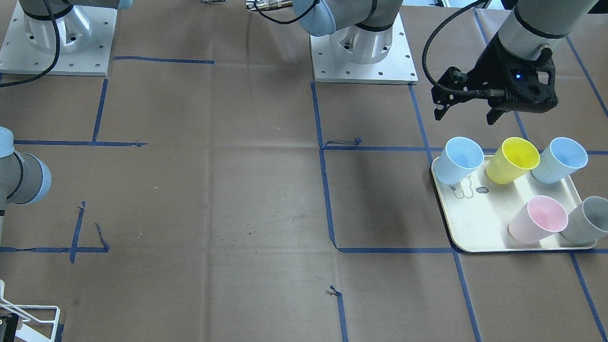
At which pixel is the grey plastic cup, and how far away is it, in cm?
(594, 218), 87.8 cm
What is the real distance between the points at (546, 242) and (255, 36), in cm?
78.7
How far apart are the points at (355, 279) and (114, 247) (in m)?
0.456
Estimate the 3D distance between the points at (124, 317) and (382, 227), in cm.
51.9
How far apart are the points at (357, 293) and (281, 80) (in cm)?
52.8
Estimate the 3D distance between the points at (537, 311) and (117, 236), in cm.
79.5
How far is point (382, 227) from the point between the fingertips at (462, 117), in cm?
25.6
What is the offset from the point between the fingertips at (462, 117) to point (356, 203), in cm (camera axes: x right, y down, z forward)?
-14.5, 15.4, 14.6
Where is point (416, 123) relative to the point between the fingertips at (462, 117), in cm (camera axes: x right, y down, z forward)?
2.0, -2.5, 26.1
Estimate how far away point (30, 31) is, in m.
1.054
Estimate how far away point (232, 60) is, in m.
1.099
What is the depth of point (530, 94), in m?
0.592
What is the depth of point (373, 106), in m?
1.049
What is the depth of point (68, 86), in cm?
103.8
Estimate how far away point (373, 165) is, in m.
0.966
